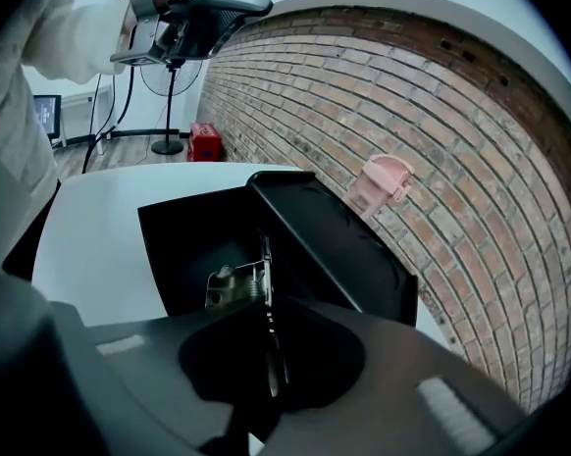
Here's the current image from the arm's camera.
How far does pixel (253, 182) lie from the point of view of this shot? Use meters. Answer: Pixel (253, 182) sits about 0.168 meters away.
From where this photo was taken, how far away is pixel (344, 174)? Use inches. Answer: Around 19.7 inches.
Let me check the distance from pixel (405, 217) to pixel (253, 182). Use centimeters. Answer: Looks like 46.2 centimeters.
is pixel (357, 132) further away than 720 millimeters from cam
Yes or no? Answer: No
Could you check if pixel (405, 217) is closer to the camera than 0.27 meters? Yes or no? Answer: No
